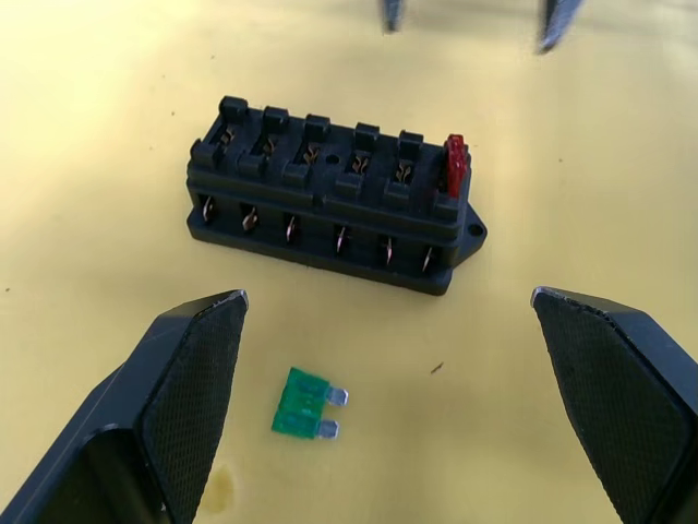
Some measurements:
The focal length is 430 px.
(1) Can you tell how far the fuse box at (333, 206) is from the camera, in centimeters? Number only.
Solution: 13.8
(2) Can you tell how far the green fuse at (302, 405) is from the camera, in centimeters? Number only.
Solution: 12.2
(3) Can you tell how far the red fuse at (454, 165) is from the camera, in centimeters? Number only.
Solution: 13.5
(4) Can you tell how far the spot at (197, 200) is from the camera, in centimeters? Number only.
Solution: 15.0
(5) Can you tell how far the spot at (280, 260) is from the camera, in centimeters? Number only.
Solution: 15.6
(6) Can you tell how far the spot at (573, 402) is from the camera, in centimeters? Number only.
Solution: 8.6
